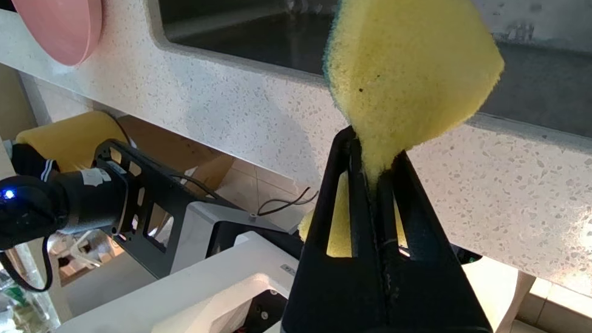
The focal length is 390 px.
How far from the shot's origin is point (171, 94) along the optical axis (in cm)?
44.6

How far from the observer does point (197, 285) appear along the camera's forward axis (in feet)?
1.244

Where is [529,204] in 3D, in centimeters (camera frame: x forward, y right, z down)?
(24.2, 15.2, 2.5)

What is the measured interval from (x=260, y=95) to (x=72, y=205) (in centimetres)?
34.2

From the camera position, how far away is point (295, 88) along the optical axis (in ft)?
1.078

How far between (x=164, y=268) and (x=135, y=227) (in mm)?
85

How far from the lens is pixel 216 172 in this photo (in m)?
1.818

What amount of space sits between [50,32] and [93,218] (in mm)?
250

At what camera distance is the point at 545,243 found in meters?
0.245

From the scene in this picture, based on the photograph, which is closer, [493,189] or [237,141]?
[493,189]

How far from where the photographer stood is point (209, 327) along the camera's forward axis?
1.303ft

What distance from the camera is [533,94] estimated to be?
0.909ft

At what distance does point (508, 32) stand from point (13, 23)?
695mm

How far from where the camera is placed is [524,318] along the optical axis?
121.9 cm

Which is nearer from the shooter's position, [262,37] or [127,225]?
[262,37]

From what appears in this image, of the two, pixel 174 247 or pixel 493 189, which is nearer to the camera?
pixel 493 189

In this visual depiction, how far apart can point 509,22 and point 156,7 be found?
14.57 inches

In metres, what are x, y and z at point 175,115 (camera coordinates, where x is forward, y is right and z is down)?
(0.458, -0.136, -0.058)

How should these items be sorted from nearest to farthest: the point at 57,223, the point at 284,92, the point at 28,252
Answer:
1. the point at 284,92
2. the point at 57,223
3. the point at 28,252

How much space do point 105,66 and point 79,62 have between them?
30 millimetres

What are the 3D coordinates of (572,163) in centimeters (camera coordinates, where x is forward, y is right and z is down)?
(21.6, 16.3, -0.2)

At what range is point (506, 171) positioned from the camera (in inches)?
9.60

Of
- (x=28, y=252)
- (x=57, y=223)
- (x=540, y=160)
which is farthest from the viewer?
(x=28, y=252)
